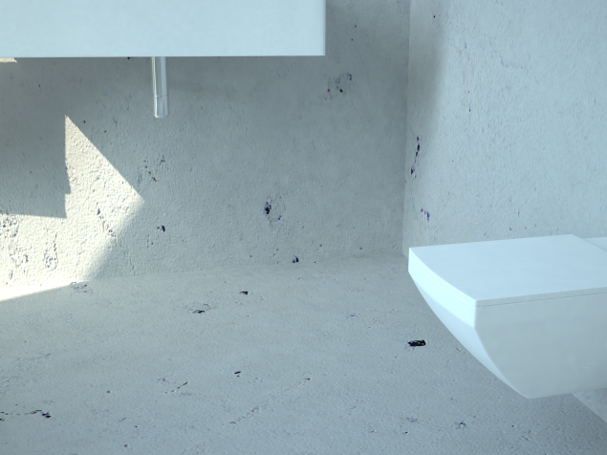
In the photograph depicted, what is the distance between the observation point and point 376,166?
272cm

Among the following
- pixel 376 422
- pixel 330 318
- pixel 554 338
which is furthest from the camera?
pixel 330 318

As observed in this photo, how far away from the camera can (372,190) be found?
274cm

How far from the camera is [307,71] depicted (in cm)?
259

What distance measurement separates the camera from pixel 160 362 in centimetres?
203

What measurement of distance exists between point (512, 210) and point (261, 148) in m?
0.87

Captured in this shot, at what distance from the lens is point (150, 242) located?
2607 millimetres

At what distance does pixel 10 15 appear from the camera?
1.97 m

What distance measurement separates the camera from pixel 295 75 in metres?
2.58

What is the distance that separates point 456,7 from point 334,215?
786mm

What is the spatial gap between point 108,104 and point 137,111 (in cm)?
8

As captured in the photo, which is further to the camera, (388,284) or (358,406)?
(388,284)

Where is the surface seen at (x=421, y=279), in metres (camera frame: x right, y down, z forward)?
(0.21, 0.09, 1.49)

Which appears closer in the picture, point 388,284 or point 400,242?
point 388,284

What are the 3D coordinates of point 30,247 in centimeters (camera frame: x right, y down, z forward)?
(-79, 6, 252)

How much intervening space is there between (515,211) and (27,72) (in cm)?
138

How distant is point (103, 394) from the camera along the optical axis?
1.88 metres

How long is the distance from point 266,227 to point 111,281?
1.62 feet

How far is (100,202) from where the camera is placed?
2538 mm

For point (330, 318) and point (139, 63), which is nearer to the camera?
point (330, 318)

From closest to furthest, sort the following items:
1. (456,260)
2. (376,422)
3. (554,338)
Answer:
(554,338)
(456,260)
(376,422)

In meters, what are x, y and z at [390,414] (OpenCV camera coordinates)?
(0.18, 0.39, 1.77)

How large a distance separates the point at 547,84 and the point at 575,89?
0.39 feet
